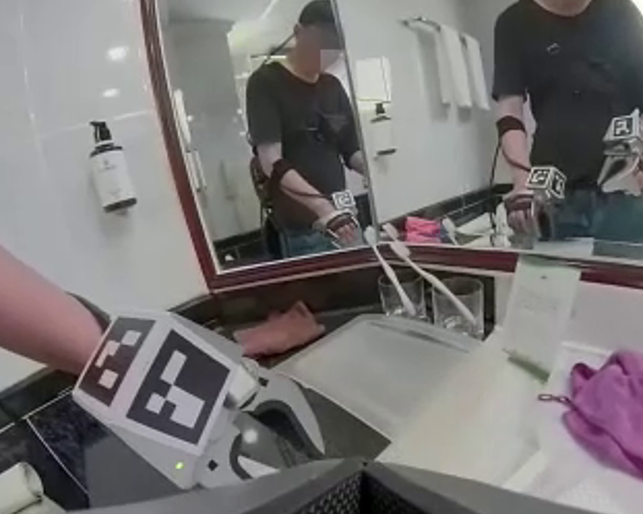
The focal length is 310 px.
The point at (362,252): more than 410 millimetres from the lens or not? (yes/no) yes
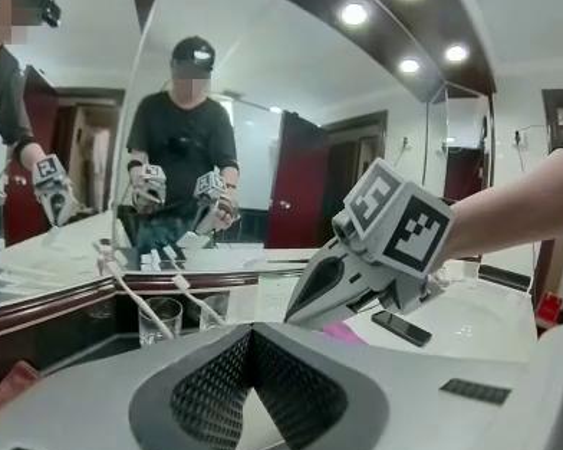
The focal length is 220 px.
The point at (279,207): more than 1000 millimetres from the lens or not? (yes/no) yes
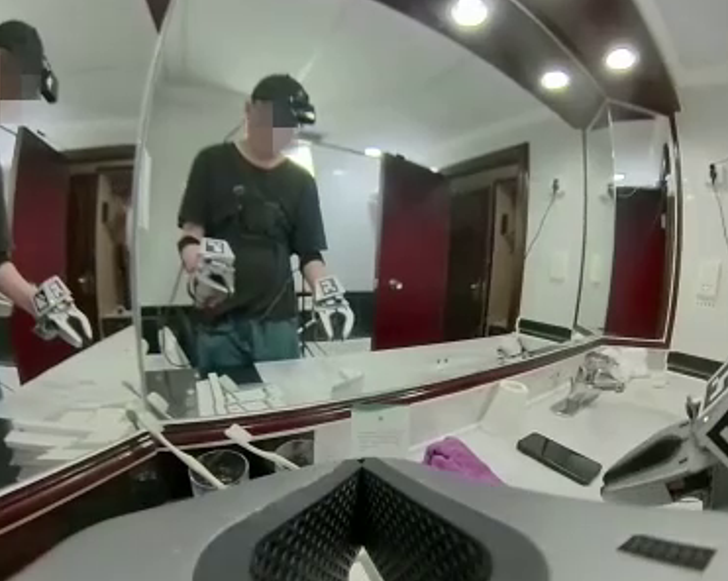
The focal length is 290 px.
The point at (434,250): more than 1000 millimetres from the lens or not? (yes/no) yes
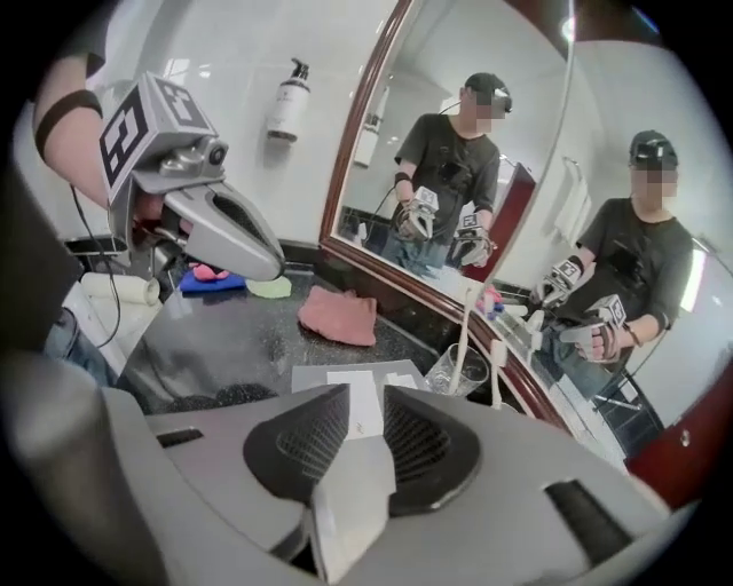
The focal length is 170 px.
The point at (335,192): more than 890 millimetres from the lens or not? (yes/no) no
